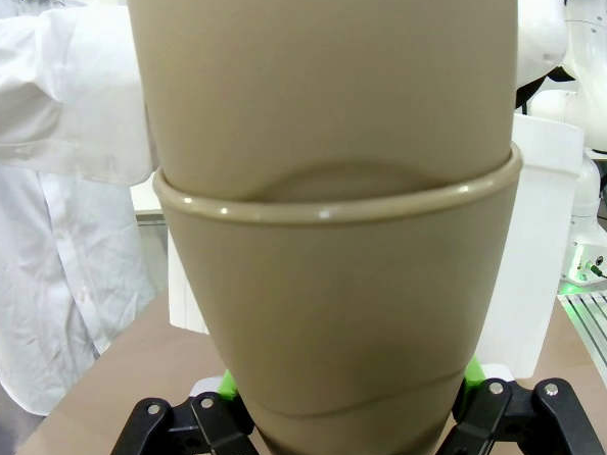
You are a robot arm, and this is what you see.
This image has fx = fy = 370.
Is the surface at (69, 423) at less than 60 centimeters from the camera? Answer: yes
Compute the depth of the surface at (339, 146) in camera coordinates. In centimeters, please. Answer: 5.6 centimeters
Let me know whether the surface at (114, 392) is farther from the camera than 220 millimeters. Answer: yes
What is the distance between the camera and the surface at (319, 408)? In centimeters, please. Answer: 8.1 centimeters
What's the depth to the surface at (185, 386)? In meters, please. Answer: 0.372 meters
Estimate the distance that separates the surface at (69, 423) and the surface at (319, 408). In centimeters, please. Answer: 39.3 centimeters
